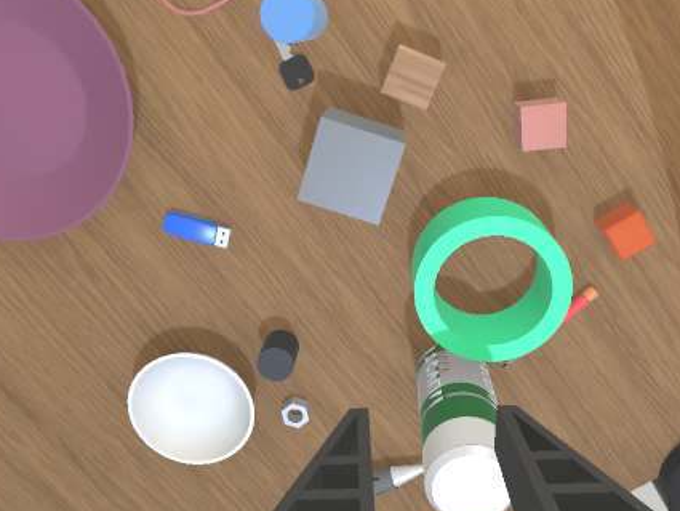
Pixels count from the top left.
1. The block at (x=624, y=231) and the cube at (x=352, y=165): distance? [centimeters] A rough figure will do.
Straight line: 18 centimeters.
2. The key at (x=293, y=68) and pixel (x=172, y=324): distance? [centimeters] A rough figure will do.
Straight line: 21 centimeters.
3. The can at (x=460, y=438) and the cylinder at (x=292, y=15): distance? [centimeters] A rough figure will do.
Straight line: 25 centimeters.
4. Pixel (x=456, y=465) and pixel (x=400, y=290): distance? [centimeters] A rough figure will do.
Straight line: 15 centimeters.
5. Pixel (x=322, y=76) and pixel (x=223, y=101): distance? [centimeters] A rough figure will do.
Straight line: 7 centimeters.
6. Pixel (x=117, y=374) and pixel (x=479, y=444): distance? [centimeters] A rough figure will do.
Straight line: 29 centimeters.
